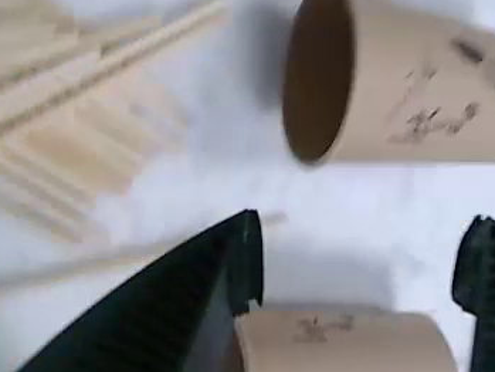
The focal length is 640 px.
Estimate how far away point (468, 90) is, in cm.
21.9
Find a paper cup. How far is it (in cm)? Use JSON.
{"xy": [393, 83], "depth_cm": 20.5}
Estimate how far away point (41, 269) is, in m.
0.266
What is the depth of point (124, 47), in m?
0.256
